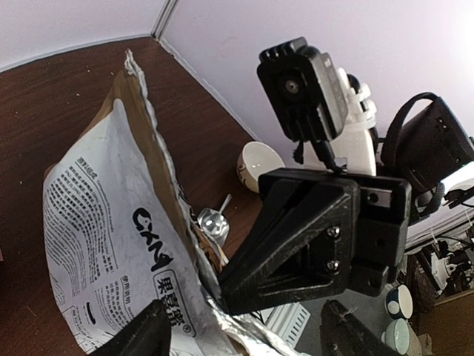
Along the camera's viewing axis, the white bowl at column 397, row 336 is fifty centimetres out.
